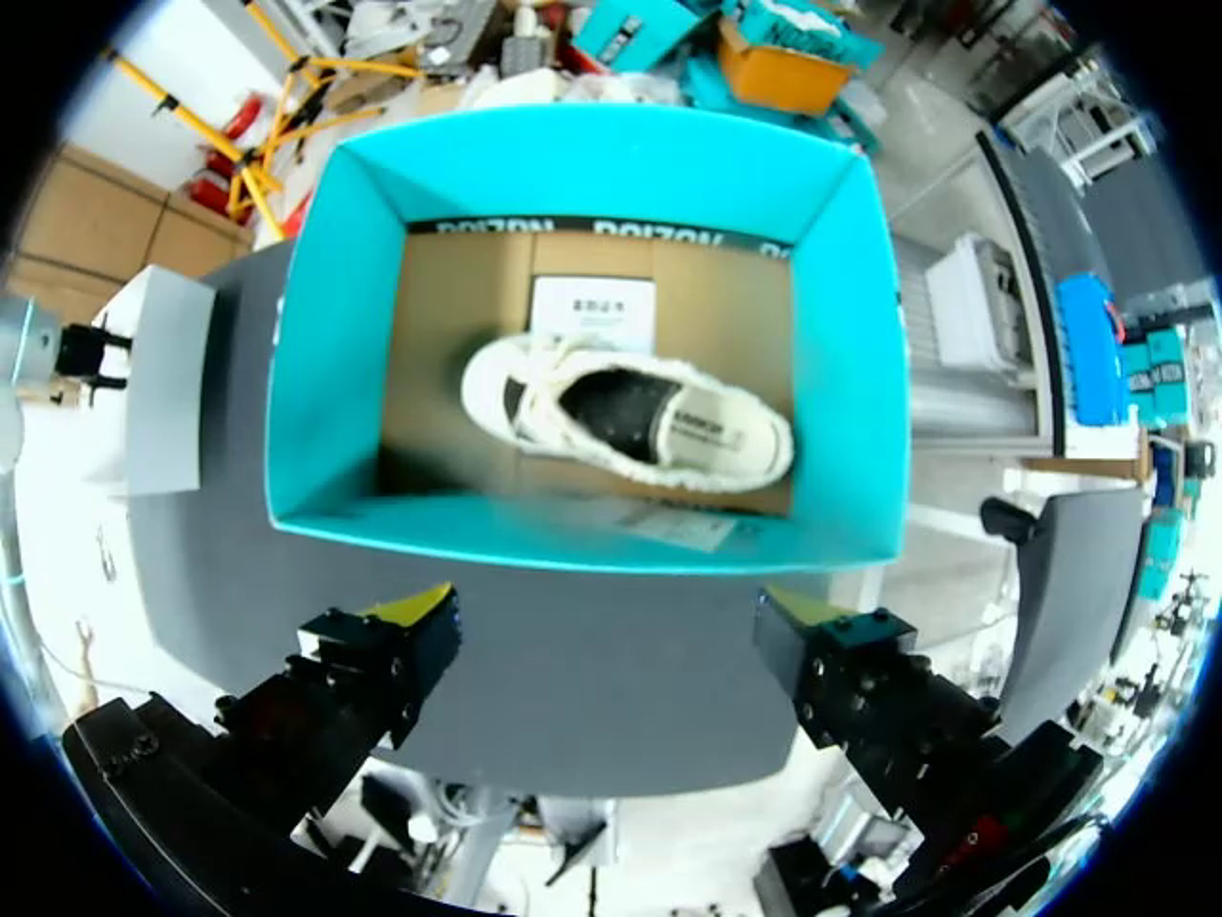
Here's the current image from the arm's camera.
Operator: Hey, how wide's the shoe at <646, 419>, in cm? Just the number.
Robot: 7.2
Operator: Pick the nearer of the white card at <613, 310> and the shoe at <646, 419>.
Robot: shoe
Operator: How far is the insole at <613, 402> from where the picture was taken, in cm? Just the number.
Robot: 27.5
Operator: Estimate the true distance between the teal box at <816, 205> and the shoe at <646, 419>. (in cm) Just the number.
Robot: 23.1
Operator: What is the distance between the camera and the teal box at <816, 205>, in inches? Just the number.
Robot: 10.0
